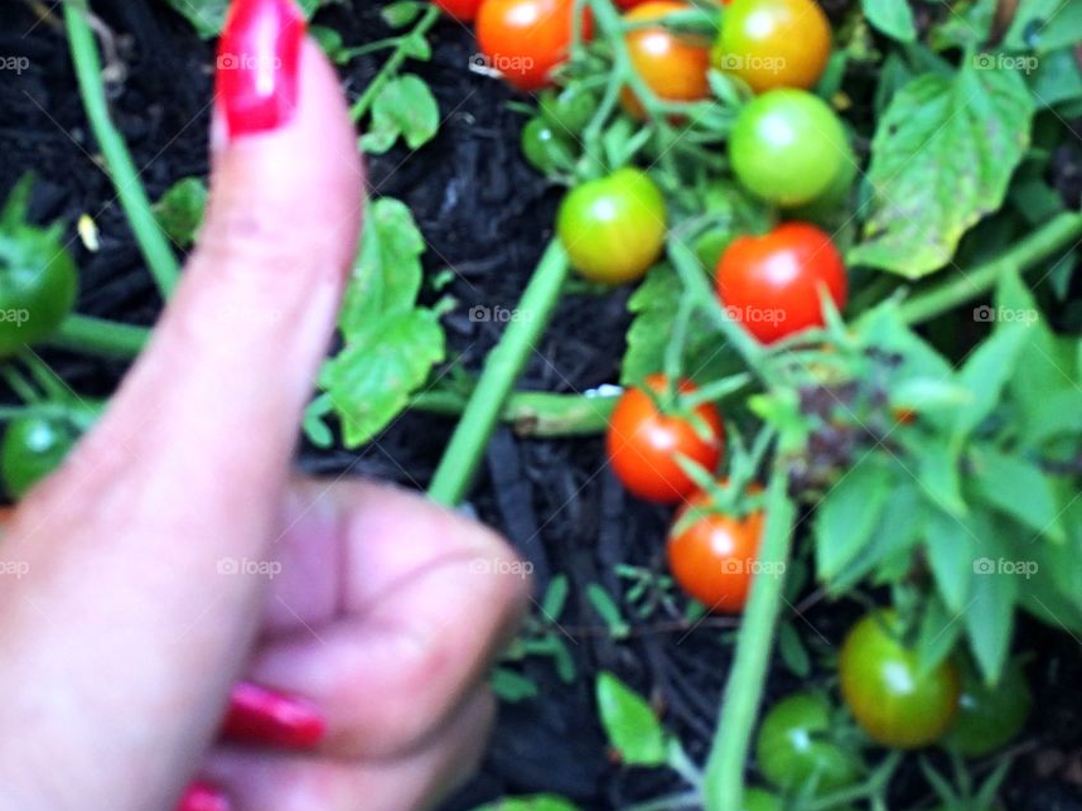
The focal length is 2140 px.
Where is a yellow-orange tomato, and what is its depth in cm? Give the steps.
Position in the image: (665, 57)
Opposite edges: (651, 0), (672, 100)
Apparent size = sqrt((672 - 651)^2 + (100 - 0)^2) = 102 px
Real size ≈ 2.2 cm
Depth = focal length * real size / apparent size = 2140 * 2.2 / 102 = 46.2 cm
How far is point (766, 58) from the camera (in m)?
0.459
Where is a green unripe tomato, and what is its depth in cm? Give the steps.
Position in the image: (787, 148)
Opposite edges: (729, 140), (850, 154)
Apparent size = sqrt((850 - 729)^2 + (154 - 140)^2) = 122 px
Real size ≈ 2.5 cm
Depth = focal length * real size / apparent size = 2140 * 2.5 / 122 = 43.9 cm
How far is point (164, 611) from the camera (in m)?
0.359
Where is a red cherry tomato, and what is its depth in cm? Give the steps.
Position in the image: (781, 280)
Opposite edges: (720, 299), (841, 261)
Apparent size = sqrt((841 - 720)^2 + (299 - 261)^2) = 127 px
Real size ≈ 2.7 cm
Depth = focal length * real size / apparent size = 2140 * 2.7 / 127 = 45.5 cm
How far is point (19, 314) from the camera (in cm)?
39.9
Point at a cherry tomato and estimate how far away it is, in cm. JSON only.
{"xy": [1, 293], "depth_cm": 39.5}
